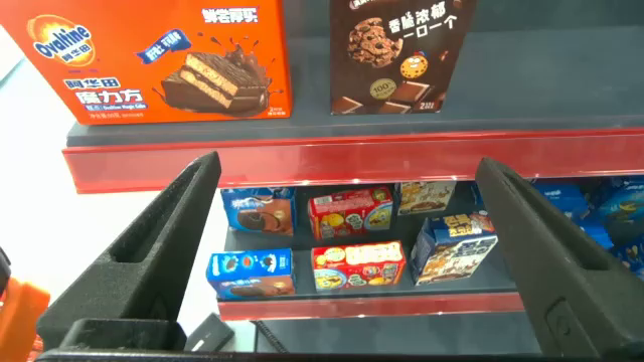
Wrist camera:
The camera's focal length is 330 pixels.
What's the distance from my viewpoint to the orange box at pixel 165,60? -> Approx. 22.6 centimeters
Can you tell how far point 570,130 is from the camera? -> Approx. 26.1 centimeters
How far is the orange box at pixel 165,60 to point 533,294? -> Approx. 24.4 centimeters
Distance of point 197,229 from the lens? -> Approx. 10.4 centimeters
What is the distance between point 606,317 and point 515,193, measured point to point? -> Approx. 4.2 centimeters
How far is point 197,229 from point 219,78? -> Approx. 16.5 centimeters
